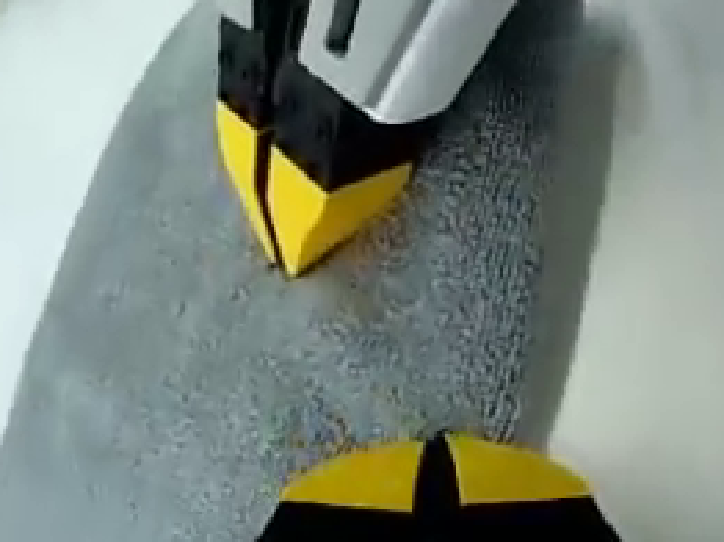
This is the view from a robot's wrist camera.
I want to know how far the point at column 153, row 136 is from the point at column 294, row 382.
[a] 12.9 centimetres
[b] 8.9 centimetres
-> a
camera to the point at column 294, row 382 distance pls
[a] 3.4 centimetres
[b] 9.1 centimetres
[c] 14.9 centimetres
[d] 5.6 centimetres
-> c
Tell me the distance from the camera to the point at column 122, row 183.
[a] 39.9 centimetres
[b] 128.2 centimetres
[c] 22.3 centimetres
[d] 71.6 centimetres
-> c
